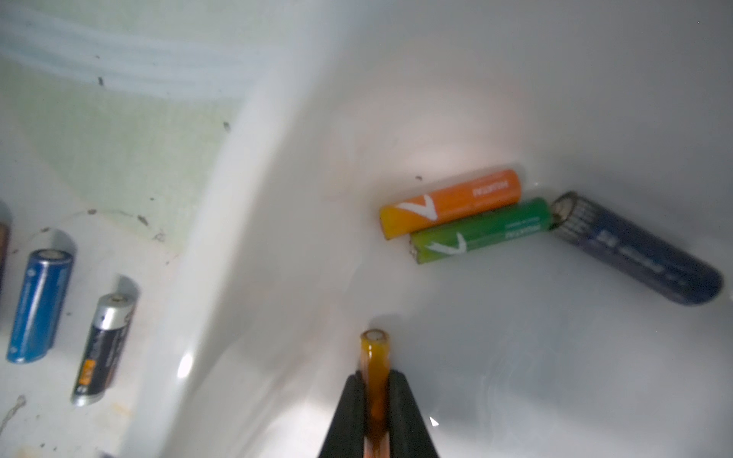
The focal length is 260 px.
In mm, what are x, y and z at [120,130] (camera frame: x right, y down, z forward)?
(-94, -37, 98)

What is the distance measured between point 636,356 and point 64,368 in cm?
22.3

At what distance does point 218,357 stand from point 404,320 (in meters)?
0.076

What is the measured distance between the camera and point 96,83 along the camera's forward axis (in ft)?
0.317

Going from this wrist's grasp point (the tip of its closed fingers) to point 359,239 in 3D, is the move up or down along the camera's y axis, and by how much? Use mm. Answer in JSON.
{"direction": "up", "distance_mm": 49}

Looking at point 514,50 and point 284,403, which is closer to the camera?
point 514,50

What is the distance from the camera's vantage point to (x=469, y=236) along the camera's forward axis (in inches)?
3.36

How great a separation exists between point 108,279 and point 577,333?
0.178 meters

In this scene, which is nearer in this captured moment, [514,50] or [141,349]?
[514,50]

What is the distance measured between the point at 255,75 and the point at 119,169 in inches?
2.50

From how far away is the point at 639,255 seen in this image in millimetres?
77

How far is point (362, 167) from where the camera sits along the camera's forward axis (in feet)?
0.299

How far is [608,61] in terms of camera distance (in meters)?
0.080

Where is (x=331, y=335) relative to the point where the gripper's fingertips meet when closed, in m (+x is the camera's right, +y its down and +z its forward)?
(-0.015, -0.014, 0.004)

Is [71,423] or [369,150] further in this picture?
[71,423]

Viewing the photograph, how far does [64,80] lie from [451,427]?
190mm

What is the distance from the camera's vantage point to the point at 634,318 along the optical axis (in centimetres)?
8.6

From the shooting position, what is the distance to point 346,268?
0.096m

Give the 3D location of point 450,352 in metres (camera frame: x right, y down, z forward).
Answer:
(0.030, 0.040, 0.093)

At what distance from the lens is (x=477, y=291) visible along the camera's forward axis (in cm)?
9.0

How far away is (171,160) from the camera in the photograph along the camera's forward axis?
9.7cm

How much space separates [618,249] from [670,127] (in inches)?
1.55

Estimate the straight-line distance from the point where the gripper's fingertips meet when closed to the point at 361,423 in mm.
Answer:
26

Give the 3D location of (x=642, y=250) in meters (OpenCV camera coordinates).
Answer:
(0.083, 0.004, 0.077)

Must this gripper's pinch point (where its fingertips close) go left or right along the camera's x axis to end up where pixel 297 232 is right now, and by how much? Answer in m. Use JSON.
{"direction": "left", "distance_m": 0.027}
